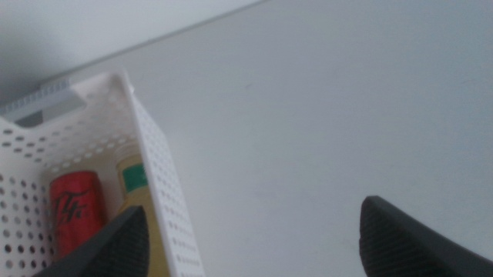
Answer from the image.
lateral correction for the red can @ x=75, y=195: 18.0 cm left
end effector approach offset of the red can @ x=75, y=195: 21.8 cm
